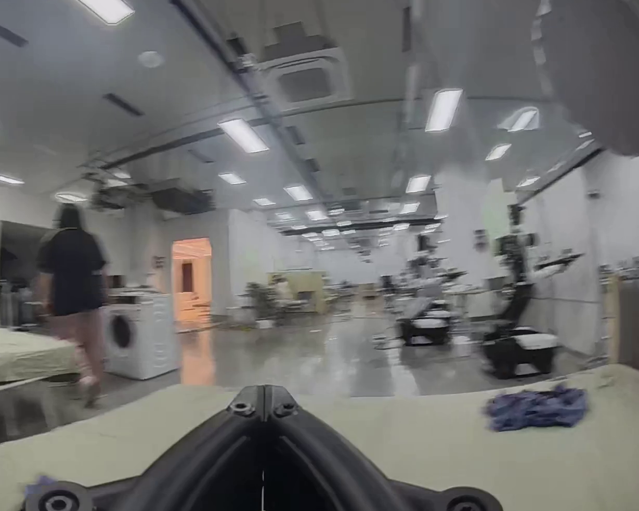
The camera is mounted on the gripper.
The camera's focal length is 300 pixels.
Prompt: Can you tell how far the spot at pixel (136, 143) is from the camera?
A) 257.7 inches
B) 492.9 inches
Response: A)

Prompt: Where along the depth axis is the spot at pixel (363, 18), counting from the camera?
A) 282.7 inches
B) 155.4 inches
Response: B)

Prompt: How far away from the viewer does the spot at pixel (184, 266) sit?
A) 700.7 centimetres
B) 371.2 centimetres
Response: A)

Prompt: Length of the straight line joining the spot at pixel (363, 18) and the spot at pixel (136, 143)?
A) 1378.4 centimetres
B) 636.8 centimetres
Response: B)

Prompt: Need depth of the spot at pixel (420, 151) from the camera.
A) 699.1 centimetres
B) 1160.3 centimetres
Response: A)

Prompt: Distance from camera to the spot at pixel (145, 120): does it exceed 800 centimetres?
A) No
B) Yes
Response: A)

